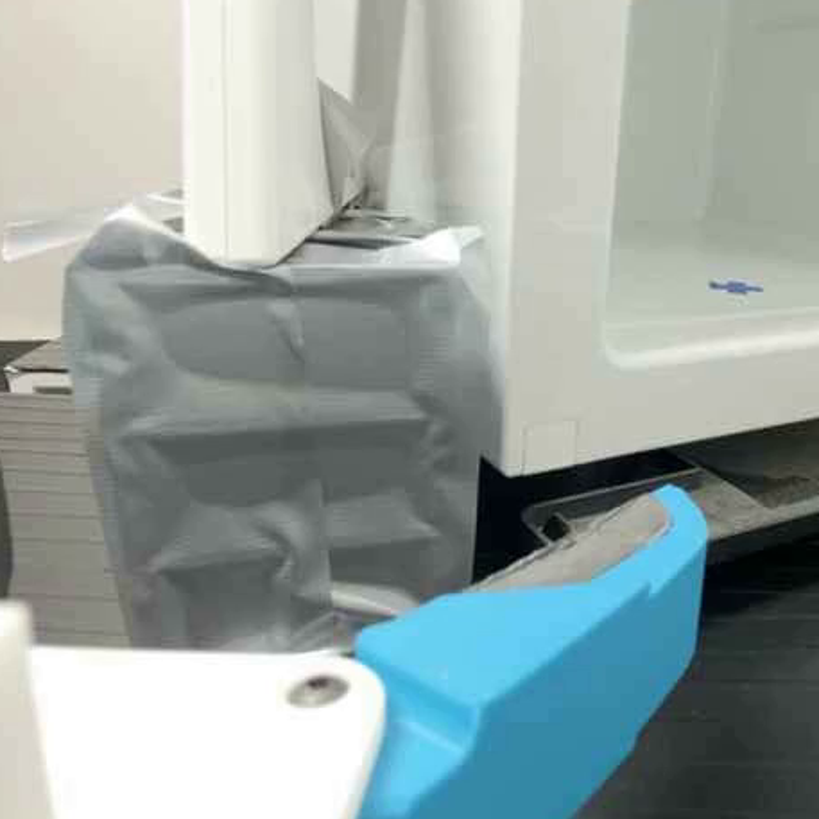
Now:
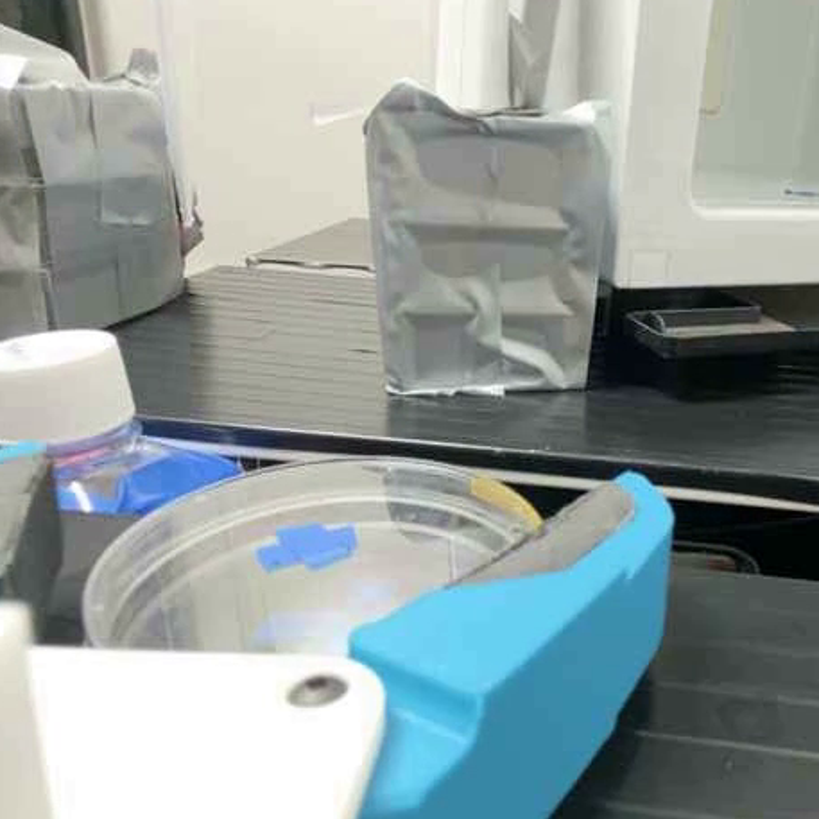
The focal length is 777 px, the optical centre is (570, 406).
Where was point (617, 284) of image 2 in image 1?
[506, 471]
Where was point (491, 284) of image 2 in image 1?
[309, 509]
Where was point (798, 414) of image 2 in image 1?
[777, 663]
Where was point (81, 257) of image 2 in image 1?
out of view
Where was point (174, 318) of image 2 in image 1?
out of view
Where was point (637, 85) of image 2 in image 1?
[520, 197]
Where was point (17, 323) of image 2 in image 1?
out of view
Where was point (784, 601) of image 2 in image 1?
out of view
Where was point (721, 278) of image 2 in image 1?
[649, 441]
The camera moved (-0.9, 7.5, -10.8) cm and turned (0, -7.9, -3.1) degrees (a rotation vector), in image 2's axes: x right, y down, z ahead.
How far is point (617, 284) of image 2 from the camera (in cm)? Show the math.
In image 1: (506, 471)
Lens distortion: small
With the camera's turn undone = (506, 471) rotated by (0, 7.9, 3.1) degrees = (610, 470)
Shift in y = 470 - 284 = 186 px
Pixels from centre = 470 - 406 = 64 px
Depth = (focal length × move down - pixels from centre × move ahead) / shift = (777 × 7.5 - 64 × (-10.8)) / 186 = (5827.5 - (-691.2)) / 186 = 6518.7 / 186 = 35.0 cm
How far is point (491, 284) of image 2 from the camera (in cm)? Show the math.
In image 1: (309, 509)
Lens distortion: small
With the camera's turn undone = (309, 509) rotated by (0, 7.9, 3.1) degrees = (419, 494)
Shift in y = 494 - 284 = 210 px
Pixels from centre = 494 - 406 = 88 px
Depth = (focal length × move down - pixels from centre × move ahead) / shift = (777 × 7.5 - 88 × (-10.8)) / 210 = (5827.5 - (-950.4)) / 210 = 6777.9 / 210 = 32.3 cm
